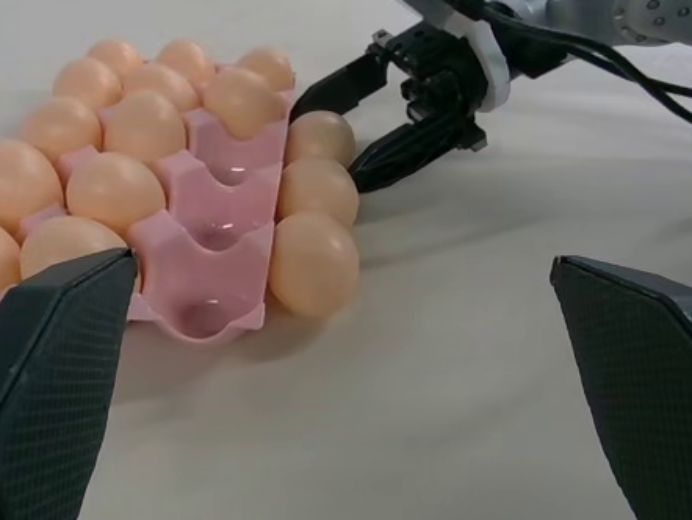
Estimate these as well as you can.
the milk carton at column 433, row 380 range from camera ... Not in frame
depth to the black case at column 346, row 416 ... Not in this picture
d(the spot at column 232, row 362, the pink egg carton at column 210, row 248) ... 5.2 centimetres
